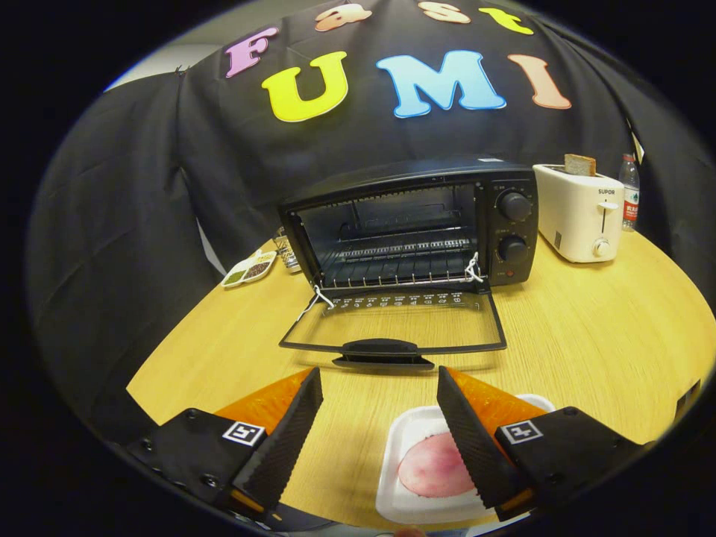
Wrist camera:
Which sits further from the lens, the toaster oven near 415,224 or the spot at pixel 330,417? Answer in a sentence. Seen from the camera, of the spot at pixel 330,417 and the toaster oven near 415,224 the further one is the toaster oven near 415,224.
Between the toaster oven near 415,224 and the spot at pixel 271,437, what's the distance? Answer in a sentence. In the real scene, the toaster oven near 415,224 and the spot at pixel 271,437 are separated by 0.478 meters, point to point.
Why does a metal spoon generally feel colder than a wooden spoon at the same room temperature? Metal conducts heat away from the hand more quickly than wood does.
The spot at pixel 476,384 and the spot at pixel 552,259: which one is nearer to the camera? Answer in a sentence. Between the spot at pixel 476,384 and the spot at pixel 552,259, the lens is nearest to the spot at pixel 476,384.
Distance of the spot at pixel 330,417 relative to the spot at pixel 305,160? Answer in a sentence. The spot at pixel 305,160 and the spot at pixel 330,417 sit about 0.807 meters from each other.
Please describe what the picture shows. A two-jawed gripper faces a wooden table holding a black toaster oven, a white toaster and a white tray with a pink item, with colourful letters on a dark curtain behind them.
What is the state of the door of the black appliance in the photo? Open, folded down
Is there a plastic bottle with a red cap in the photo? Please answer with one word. Yes
